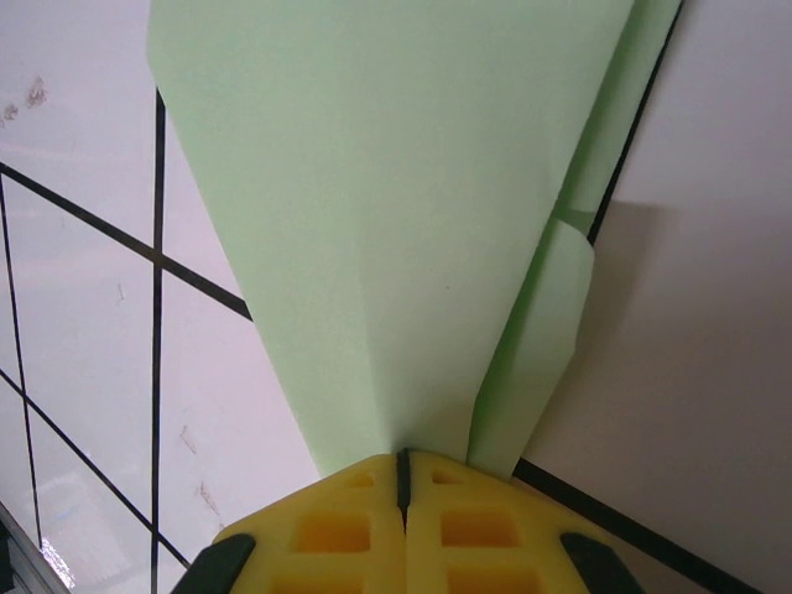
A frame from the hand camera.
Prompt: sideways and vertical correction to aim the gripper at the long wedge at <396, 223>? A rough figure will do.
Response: Translate 2 mm left and 48 mm up.

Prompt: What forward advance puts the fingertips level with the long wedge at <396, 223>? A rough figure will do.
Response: Still 9 mm.

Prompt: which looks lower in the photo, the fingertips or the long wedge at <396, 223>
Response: In the photo, the fingertips appear lower than the long wedge at <396, 223>.

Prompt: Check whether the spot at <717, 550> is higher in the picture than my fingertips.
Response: No.

